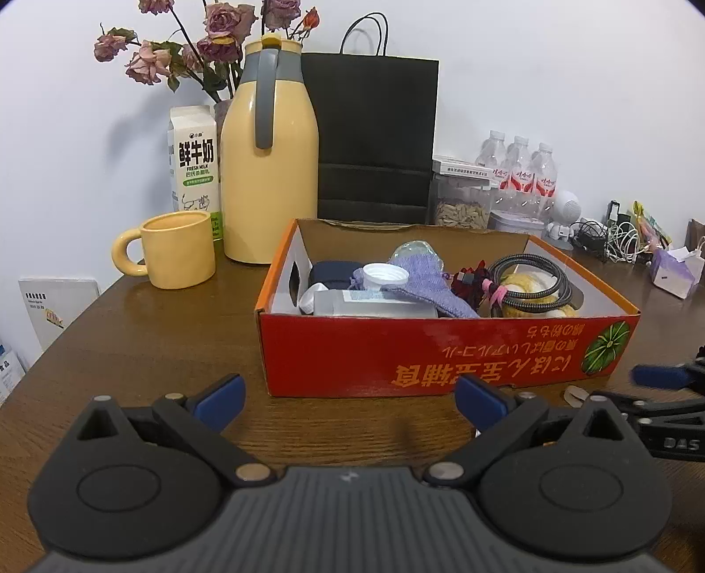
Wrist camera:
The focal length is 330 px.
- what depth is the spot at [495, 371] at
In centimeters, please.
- The distance between the lens and the spot at [495, 371] is 22.3 cm.
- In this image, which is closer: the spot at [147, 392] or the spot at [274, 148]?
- Depth-wise, of the spot at [147, 392] and the spot at [274, 148], the nearer is the spot at [147, 392].
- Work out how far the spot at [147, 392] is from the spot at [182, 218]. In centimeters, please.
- The vector from the spot at [147, 392] to the spot at [182, 218] has a length of 27.2 cm.
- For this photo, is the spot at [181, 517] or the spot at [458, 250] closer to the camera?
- Of the two, the spot at [181, 517] and the spot at [458, 250], the one nearest the camera is the spot at [181, 517].
